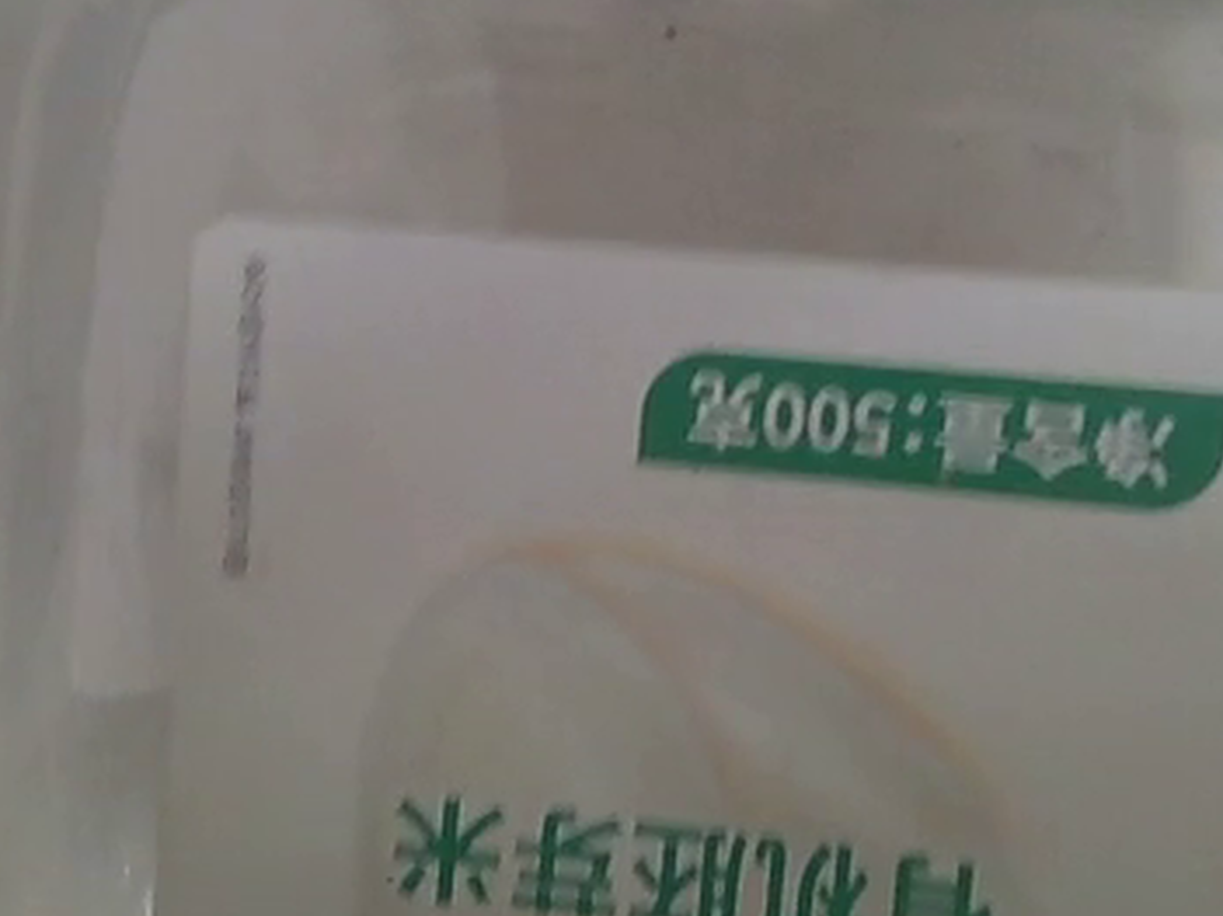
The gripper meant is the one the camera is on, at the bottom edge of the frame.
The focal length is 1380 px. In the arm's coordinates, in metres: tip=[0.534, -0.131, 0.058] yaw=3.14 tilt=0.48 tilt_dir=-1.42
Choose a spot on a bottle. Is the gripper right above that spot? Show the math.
Bottle: at (750, 719)
Spot straight below the gripper: (600, 911)
Error right in the image ≈ 0.010 m
Error up in the image ≈ 0.017 m
Image right, in the arm's axes = (cos(yaw), sin(yaw)) = (cos(3.14), sin(3.14)) = (-1.000, 0.002)
Image up, in the arm's axes = (-sin(yaw), cos(yaw)) = (-0.002, -1.000)
Move = error right · image right + error up · image up = 0.010 · (-1.000, 0.002) + 0.017 · (-0.002, -1.000) = (-0.010, -0.017) m
Goal = tip + move = (0.534, -0.131) + (-0.010, -0.017) = (0.524, -0.148) m
Length of the move = √((-0.010)² + (-0.017)²) = 0.01972 m
Lined up (within 0.02 m)? 0.01972 < 0.02, so yes
